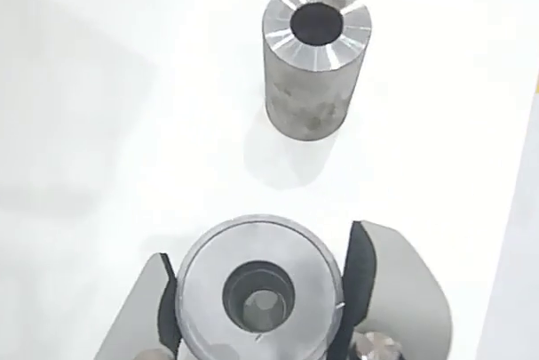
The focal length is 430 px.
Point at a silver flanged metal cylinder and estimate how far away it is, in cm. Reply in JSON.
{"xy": [318, 24], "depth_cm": 15.7}
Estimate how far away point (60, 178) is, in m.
0.20
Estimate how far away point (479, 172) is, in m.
0.19
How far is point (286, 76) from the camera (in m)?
0.16
